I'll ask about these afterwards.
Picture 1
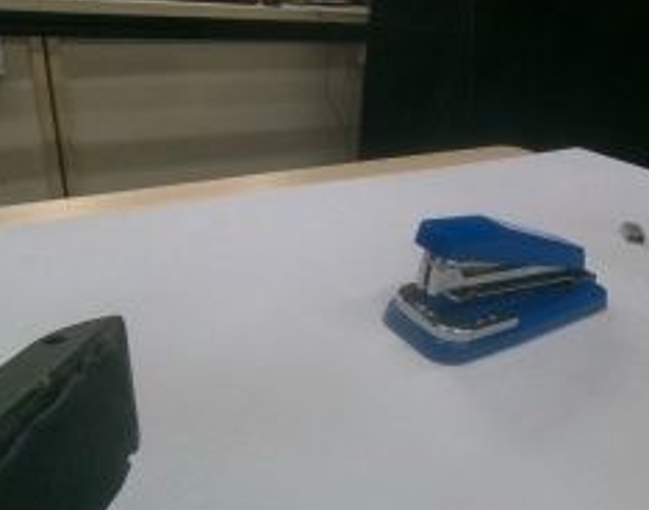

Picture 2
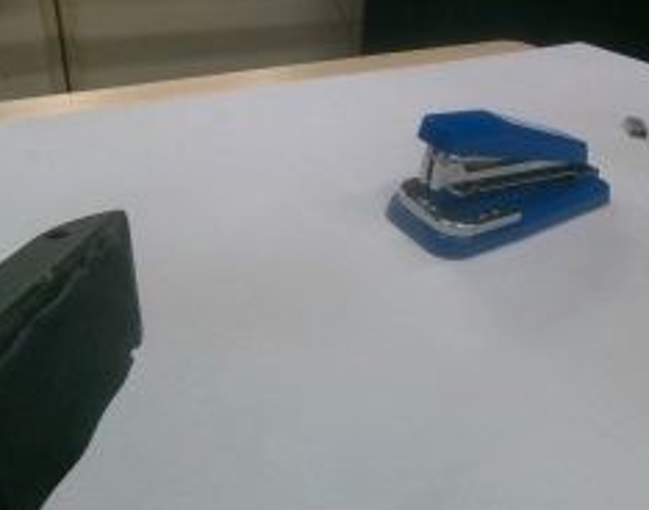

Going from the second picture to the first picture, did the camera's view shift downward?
No.
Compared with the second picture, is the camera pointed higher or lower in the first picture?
Higher.
